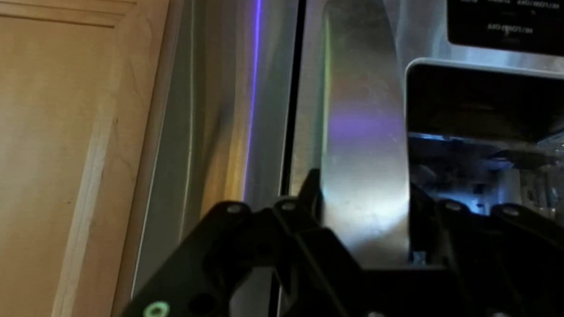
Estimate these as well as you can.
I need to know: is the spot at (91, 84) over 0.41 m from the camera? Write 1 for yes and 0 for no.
0
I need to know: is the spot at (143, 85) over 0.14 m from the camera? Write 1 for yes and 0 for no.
1
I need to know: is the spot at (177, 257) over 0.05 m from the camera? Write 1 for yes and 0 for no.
1
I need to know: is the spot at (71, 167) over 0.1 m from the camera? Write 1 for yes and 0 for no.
1
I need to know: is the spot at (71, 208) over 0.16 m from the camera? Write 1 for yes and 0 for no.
1
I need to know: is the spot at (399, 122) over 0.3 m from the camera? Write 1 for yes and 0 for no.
0
